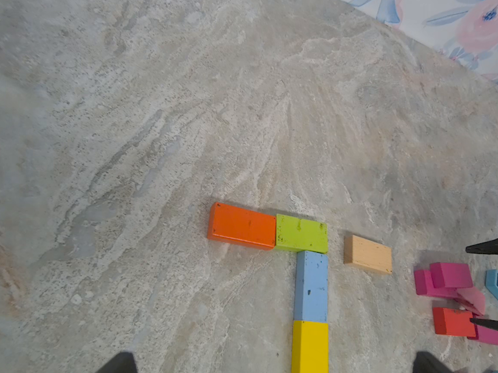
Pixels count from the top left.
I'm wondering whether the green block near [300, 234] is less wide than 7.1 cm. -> yes
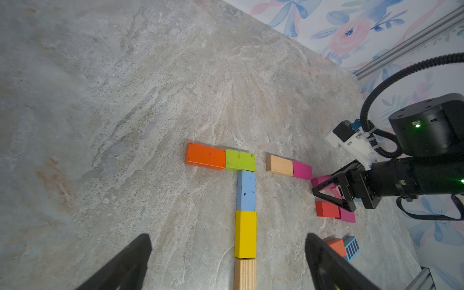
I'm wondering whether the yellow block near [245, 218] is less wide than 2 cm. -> no
